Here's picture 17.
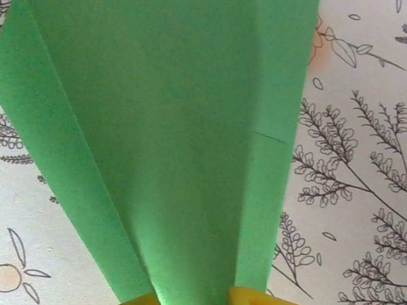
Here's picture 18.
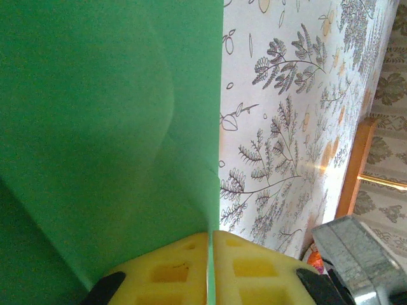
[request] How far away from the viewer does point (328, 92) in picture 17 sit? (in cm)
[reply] Looks like 11.8 centimeters.
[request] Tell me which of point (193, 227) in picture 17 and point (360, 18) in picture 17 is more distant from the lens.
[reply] Point (360, 18) in picture 17 is deeper.
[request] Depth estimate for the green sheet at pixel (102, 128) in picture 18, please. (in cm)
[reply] Maybe 5.7 centimeters.
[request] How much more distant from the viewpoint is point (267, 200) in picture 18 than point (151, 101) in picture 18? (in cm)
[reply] Roughly 8.5 centimeters.
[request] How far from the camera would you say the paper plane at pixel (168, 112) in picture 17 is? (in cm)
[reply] It's roughly 10.4 centimeters from the lens.
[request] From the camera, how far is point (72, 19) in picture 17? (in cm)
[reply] The depth is 10.4 centimeters.
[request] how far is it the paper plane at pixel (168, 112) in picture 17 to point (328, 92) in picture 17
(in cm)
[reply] Best guess: 5.5 centimeters.
